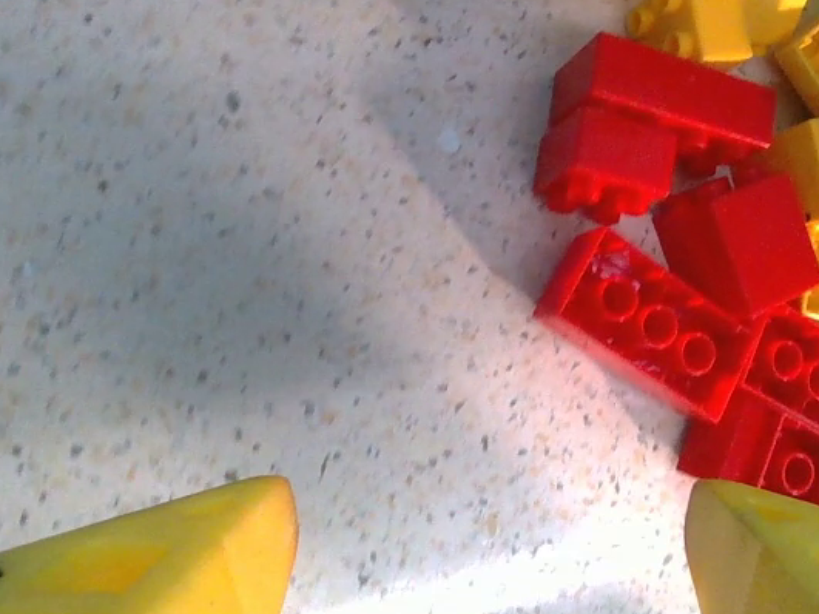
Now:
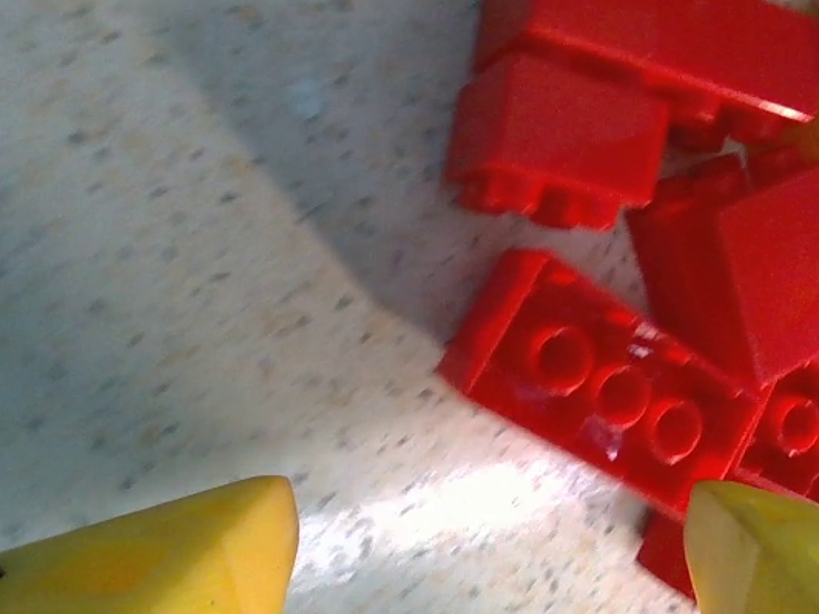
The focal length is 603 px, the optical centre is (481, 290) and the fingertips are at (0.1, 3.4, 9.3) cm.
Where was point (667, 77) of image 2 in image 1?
[674, 120]
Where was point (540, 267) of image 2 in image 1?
[600, 239]
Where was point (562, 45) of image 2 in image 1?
[611, 101]
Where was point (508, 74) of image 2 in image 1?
[579, 119]
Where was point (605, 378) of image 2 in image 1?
[647, 313]
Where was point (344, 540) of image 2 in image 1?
[470, 436]
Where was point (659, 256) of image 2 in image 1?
[676, 240]
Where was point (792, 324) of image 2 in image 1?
[769, 277]
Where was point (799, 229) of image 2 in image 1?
[768, 213]
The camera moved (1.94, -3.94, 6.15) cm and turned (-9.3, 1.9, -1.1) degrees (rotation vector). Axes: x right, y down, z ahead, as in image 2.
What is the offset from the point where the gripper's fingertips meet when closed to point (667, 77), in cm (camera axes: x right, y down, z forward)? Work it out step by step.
Same point in image 1: (674, 120)
Lens distortion: small
Corrected for the turn = (674, 120) rotated by (9.3, -1.9, 1.1) degrees = (668, 15)
Disparity in y = 15 - 77 = -62 px
Pixels from centre = 15 - 290 = -275 px
Depth = (focal length · move down - pixels from centre · move ahead) / disparity = (603 · (-3.94) - (-275) · 6.15) / (-62) = (-2375.82 - (-1691.25)) / (-62) = -684.57 / (-62) = 11.0 cm
Right of the camera = (x - centre x) · depth / focal length = (667 - 481) · 11.0 / 603 = 3.4 cm
Down from the camera = (y - centre y) · depth / focal length = (77 - 290) · 11.0 / 603 = -3.9 cm
From the fingertips = (right, down, depth) - fingertips = (3.4, -3.9, 11.0) - (0.1, 3.4, 9.3) = (3.3, -7.3, 1.7) cm
If I closed now, would that point be between the fingertips? no
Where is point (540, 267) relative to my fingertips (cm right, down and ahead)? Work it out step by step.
Same point in image 1: (600, 239)
Lens distortion: small
Corrected for the turn = (600, 239) rotated by (9.3, -1.9, 1.1) degrees = (584, 141)
Disparity in y = 141 - 267 = -126 px
Pixels from centre = 141 - 290 = -149 px
Depth = (focal length · move down - pixels from centre · move ahead) / disparity = (603 · (-3.94) - (-149) · 6.15) / (-126) = (-2375.82 - (-916.35)) / (-126) = -1459.47 / (-126) = 11.6 cm
Right of the camera = (x - centre x) · depth / focal length = (540 - 481) · 11.6 / 603 = 1.1 cm
Down from the camera = (y - centre y) · depth / focal length = (267 - 290) · 11.6 / 603 = -0.4 cm
From the fingertips = (right, down, depth) - fingertips = (1.1, -0.4, 11.6) - (0.1, 3.4, 9.3) = (1.0, -3.8, 2.3) cm
If I closed now, would that point be between the fingertips? no
